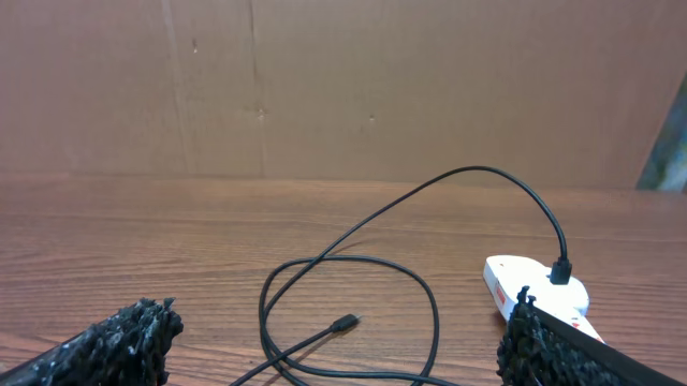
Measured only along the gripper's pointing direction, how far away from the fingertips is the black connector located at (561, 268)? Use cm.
16.5 cm
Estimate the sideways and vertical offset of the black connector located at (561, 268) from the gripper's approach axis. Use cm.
18.4 cm right, 10.7 cm down
